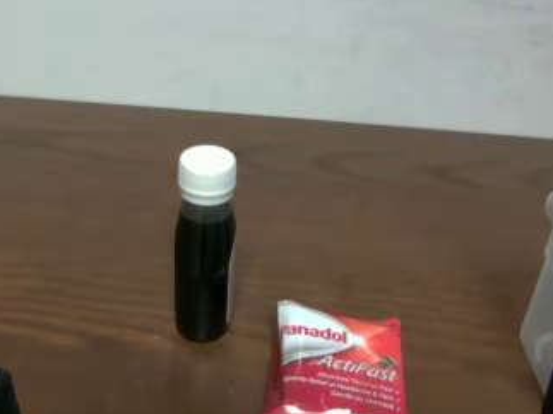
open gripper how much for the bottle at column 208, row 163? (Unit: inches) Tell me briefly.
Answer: Somewhere near 1.2in.
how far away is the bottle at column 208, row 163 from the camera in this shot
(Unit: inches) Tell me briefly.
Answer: 11.0in, roughly.
